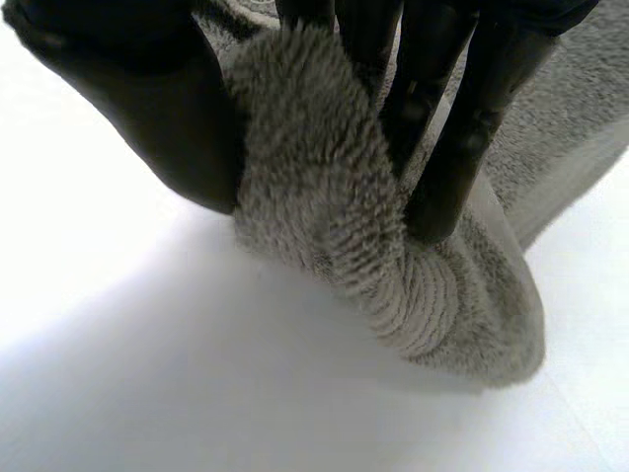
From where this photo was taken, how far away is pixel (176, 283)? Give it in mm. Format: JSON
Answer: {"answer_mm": 168}
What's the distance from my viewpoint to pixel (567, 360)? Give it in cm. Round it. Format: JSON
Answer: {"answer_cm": 19}
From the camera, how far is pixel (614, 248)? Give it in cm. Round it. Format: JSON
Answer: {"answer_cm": 23}
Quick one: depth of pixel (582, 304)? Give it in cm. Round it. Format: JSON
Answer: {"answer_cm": 21}
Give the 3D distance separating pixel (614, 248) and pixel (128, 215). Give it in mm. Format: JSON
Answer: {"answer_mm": 264}
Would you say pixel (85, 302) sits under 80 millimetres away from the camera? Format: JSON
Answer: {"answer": false}
